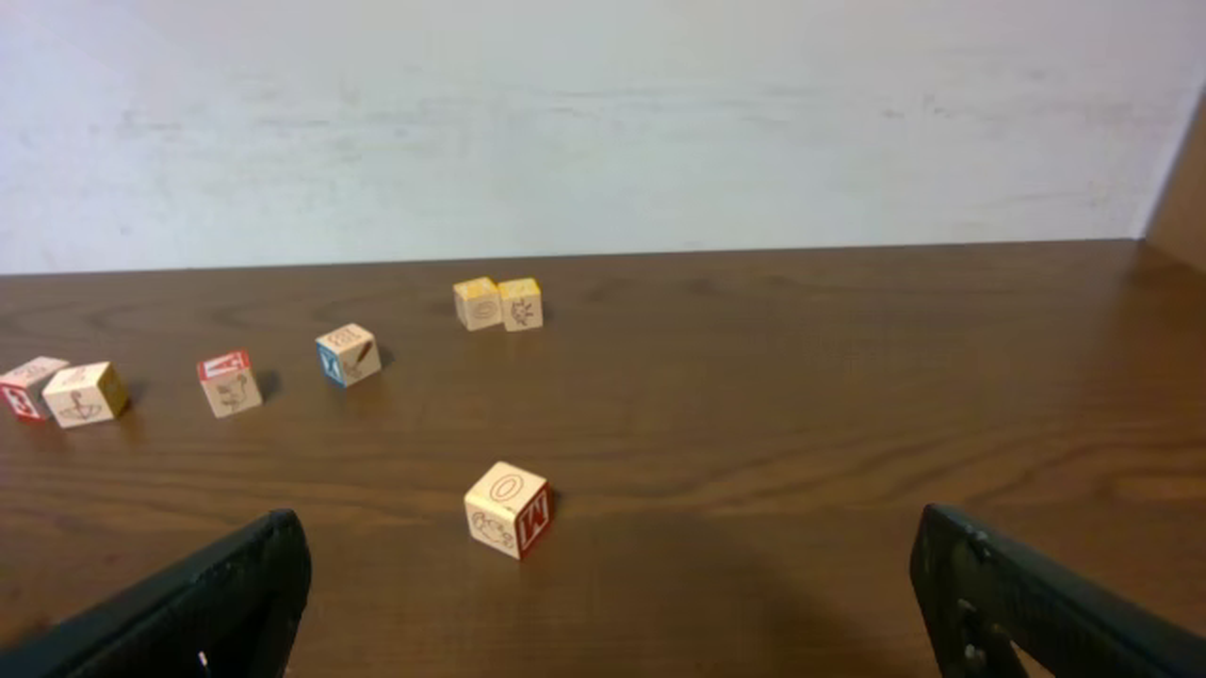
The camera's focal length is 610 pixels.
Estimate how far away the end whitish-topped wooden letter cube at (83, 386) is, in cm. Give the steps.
True span ≈ 3.8 cm
Opposite edges: (79, 365), (91, 422)
Span in the image = √((91 - 79)² + (422 - 365)²) = 58 px
Depth = focal length × true span / span in the image = 610 × 3.8 / 58 = 40.0 cm
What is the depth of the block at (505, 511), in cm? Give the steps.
True span ≈ 4.0 cm
Opposite edges: (489, 545), (526, 471)
Span in the image = √((526 - 489)² + (545 - 471)²) = 83 px
Depth = focal length × true span / span in the image = 610 × 4.0 / 83 = 29.4 cm
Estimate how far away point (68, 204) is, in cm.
57.5
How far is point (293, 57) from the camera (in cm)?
50.8
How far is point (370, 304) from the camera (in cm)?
52.9
